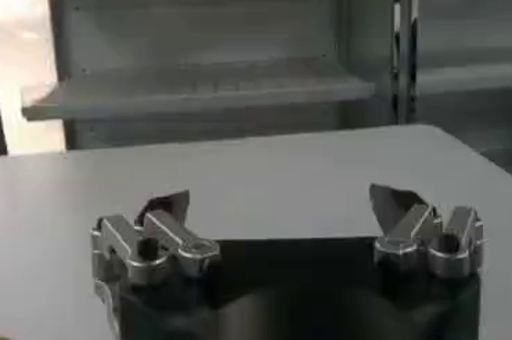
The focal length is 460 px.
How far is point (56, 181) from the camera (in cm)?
52.7
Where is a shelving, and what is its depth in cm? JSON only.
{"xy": [115, 93], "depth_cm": 122.1}
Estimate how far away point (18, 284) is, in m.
0.343
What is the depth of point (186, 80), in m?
1.329
